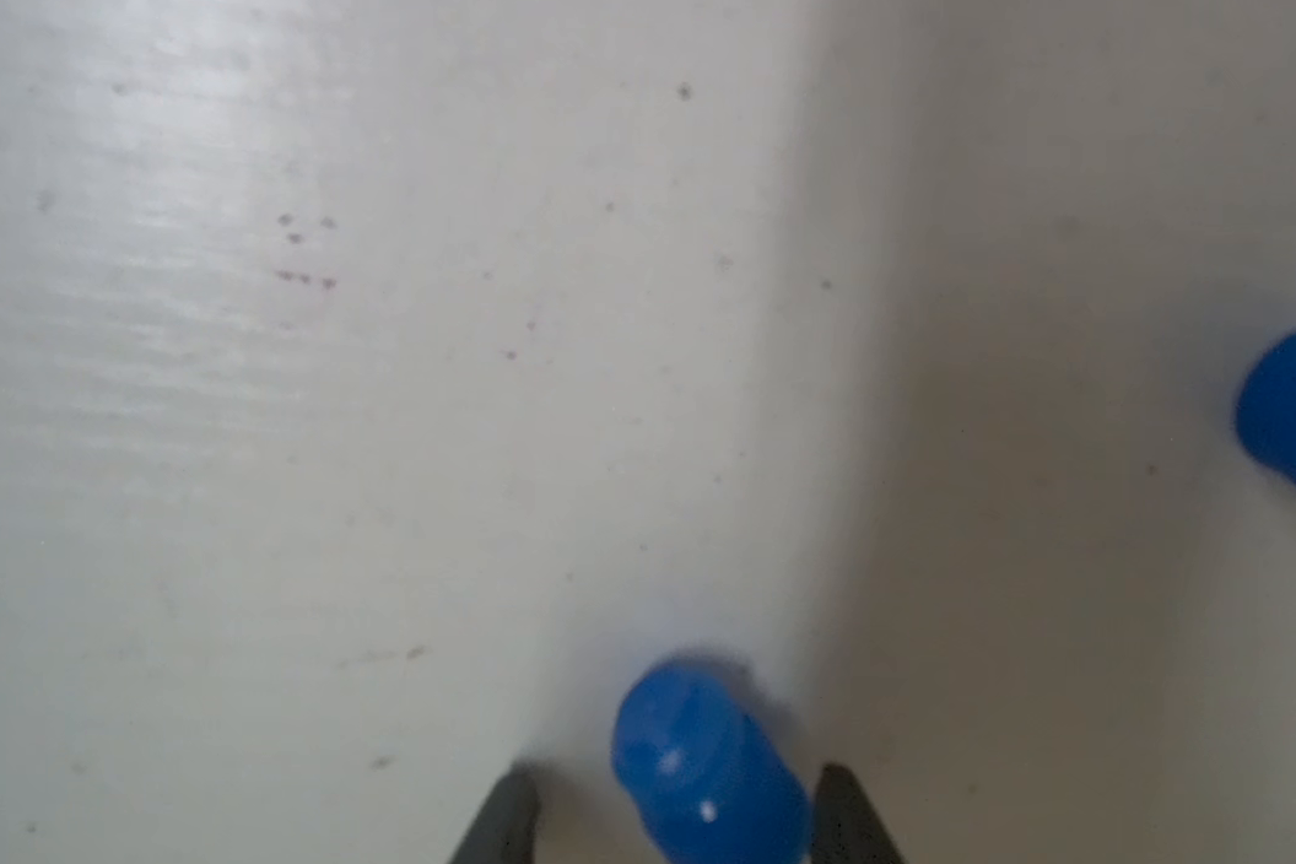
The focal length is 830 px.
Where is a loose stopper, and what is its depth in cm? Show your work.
Position in the image: (712, 797)
Edge pixels: (645, 827), (773, 745)
Size in pixels = sqrt((773 - 645)**2 + (827 - 745)**2) = 152 px
Physical size ~ 1.4 cm
Depth = focal length * physical size / size in pixels = 830 * 1.4 / 152 = 7.6 cm
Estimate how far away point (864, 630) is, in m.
0.095
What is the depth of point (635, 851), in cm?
10.4
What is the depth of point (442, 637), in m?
0.089
